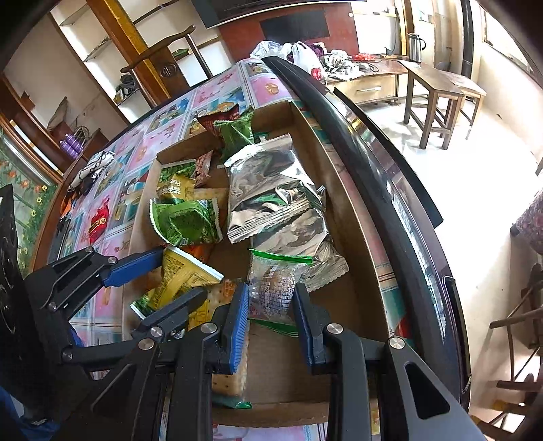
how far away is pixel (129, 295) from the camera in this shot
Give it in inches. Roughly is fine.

About 7 inches.

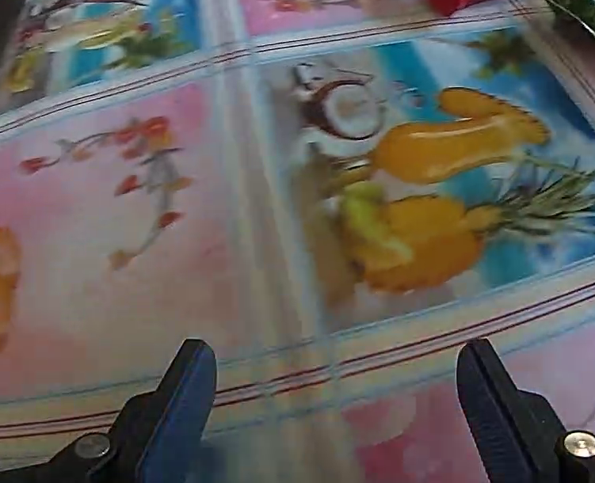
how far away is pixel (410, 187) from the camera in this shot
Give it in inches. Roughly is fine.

About 7 inches.

